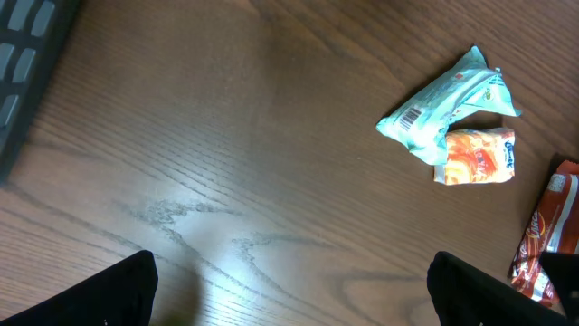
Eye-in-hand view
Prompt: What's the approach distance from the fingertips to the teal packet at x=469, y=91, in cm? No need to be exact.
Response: The fingertips would draw even with the teal packet at x=469, y=91 after a forward move of 19 cm.

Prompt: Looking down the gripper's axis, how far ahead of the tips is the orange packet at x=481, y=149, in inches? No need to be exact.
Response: Measured along the approach axis, the fingertips are short of the orange packet at x=481, y=149 by 8 in.

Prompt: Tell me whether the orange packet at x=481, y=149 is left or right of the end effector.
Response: Relative to the gripper, the orange packet at x=481, y=149 is on the right.

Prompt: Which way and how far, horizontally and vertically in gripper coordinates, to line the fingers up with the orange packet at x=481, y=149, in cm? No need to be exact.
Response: The in-plane displacement from the gripper axis to the orange packet at x=481, y=149 amounts to 19 cm to the right and 4 cm down.

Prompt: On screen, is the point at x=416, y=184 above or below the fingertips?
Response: The point at x=416, y=184 appears above the fingertips in the picture.

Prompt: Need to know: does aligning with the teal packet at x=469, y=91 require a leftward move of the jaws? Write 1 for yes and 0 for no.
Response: 0

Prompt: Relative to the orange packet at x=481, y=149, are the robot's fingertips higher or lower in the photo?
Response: The robot's fingertips are lower in the photo.

